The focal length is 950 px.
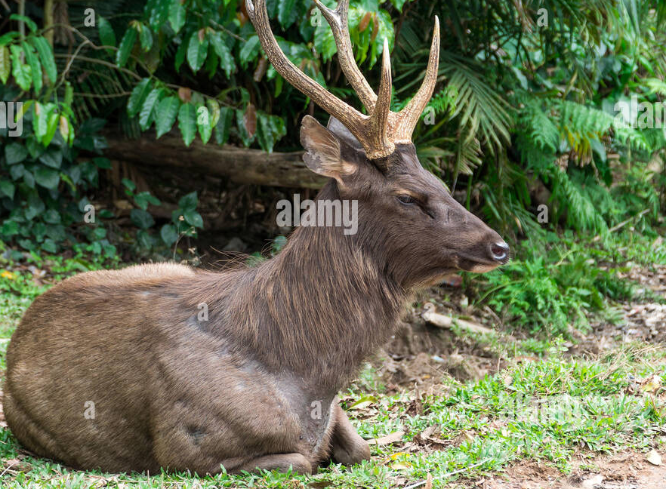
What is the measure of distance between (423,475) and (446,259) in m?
1.00

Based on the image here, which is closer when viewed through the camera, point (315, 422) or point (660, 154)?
point (315, 422)

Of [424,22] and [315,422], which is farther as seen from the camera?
[424,22]

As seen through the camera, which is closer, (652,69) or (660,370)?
(660,370)

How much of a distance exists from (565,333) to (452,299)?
0.97m

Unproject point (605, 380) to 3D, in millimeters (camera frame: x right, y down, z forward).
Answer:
(1565, 782, 5487)

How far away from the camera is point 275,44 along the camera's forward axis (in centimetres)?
460

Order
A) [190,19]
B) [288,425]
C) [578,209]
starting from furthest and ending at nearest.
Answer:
[578,209] > [190,19] > [288,425]

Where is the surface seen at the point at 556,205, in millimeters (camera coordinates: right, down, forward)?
(1961, -341, 8387)

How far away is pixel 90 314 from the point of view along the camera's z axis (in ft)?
16.2

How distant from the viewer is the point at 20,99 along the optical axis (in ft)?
26.0

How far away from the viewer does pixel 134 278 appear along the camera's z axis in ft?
17.1

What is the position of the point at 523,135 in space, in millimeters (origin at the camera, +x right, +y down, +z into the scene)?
(1570, -899, 7884)

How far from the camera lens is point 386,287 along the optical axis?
14.9 ft

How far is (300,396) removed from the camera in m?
4.49

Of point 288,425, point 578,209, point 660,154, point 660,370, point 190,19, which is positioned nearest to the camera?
point 288,425

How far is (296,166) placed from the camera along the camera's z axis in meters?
7.67

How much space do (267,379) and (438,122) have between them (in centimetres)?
380

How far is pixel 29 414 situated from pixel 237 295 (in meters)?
1.26

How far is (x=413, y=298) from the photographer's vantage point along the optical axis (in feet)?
15.3

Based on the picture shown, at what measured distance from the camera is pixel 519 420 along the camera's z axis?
16.1 feet

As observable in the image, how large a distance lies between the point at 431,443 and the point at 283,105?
4097 mm

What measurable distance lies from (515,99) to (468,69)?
0.53 m
